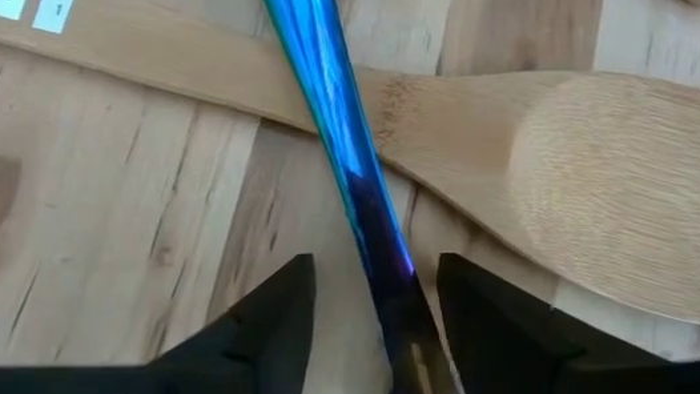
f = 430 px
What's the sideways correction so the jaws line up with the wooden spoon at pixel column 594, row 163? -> Right: 0.055 metres.
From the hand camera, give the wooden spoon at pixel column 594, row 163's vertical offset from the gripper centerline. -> Up: 0.025 metres.
